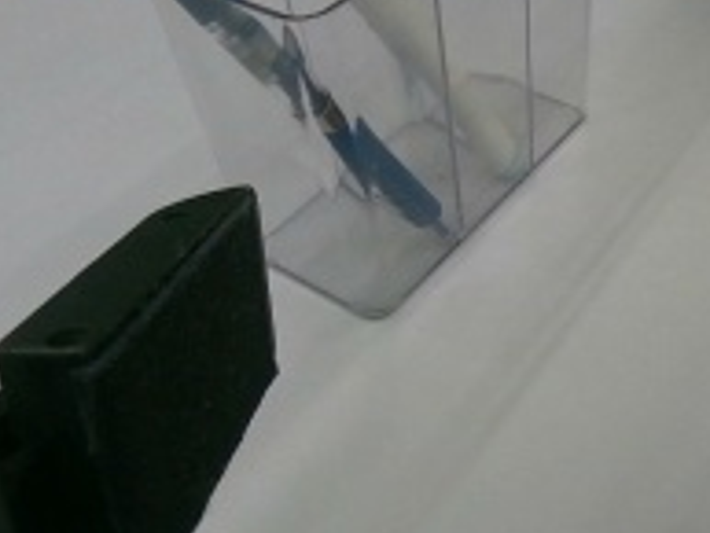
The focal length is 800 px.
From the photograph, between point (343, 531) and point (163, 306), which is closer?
point (163, 306)

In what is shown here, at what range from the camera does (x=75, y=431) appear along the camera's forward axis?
7.3cm

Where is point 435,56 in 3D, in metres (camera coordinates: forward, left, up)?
(0.212, -0.022, 0.056)

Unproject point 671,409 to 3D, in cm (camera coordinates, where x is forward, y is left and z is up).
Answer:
(20.4, -8.5, -3.9)

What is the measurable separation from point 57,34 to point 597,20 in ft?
0.833

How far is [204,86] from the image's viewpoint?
22.4 cm

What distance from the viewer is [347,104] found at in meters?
0.196

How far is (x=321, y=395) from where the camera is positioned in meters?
0.232

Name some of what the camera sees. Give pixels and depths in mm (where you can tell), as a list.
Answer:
- blue pen (259, 56): 198 mm
- clear plastic holder (380, 104)

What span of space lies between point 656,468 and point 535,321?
5.9cm

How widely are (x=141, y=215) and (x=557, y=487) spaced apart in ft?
0.590

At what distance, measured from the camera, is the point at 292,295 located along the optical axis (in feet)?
0.857

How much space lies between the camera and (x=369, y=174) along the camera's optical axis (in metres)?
0.212

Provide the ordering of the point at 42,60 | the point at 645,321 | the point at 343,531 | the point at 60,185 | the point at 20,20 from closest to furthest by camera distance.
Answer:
the point at 343,531, the point at 645,321, the point at 60,185, the point at 42,60, the point at 20,20

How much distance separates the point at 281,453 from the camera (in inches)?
8.69

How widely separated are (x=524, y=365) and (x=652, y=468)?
1.85 inches

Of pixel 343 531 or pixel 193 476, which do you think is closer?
pixel 193 476

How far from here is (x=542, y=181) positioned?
27.8 centimetres
